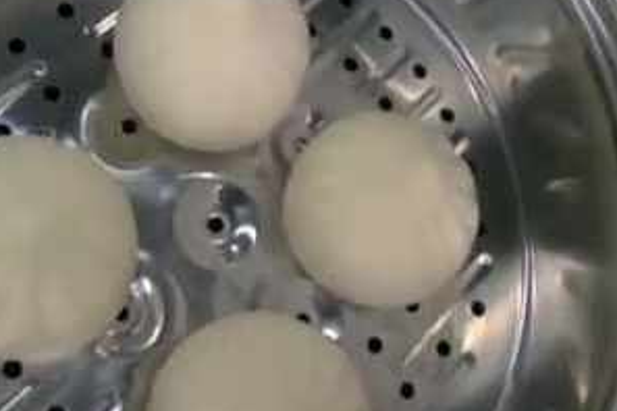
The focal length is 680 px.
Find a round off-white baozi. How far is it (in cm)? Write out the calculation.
Position in the image: (25, 245)
Edges: (24, 138), (24, 358)
Apparent size = 358 − 138 = 220 px
Physical size ≈ 7.3 cm
Depth = focal length × physical size / apparent size = 680 × 7.3 / 220 = 22.6 cm
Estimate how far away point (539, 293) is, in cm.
28.3
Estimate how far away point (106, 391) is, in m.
0.252
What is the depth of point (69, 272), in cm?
22.0
